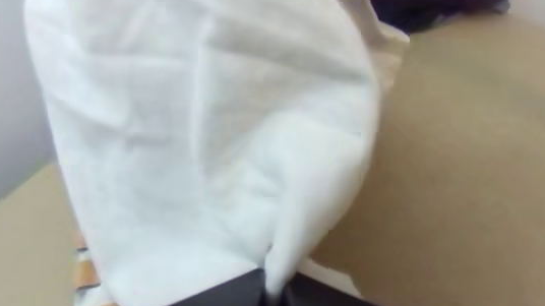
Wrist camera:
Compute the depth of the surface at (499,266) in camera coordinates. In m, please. 0.211 m
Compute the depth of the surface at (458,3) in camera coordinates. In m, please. 0.466 m
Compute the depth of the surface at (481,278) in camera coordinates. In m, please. 0.209 m
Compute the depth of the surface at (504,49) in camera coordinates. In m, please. 0.418 m
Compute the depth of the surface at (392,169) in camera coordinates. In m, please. 0.302 m
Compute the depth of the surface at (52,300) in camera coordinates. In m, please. 0.268 m
